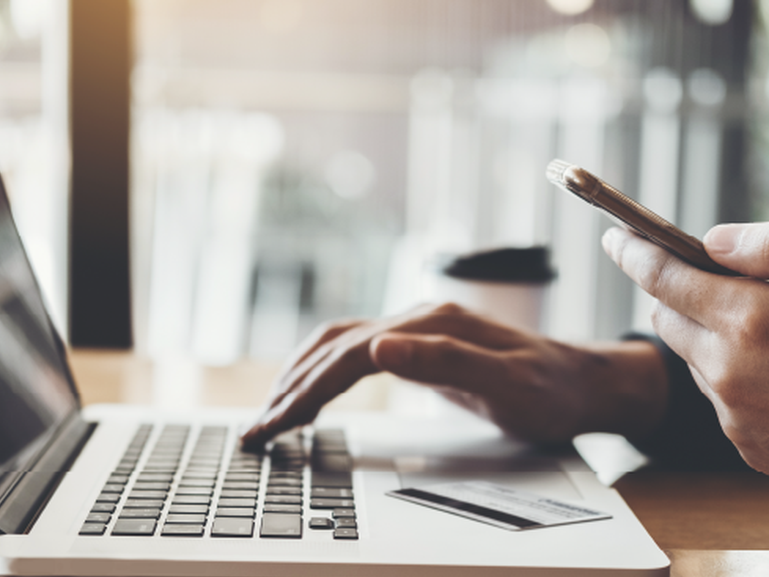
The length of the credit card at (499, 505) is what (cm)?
approx. 9.5 cm

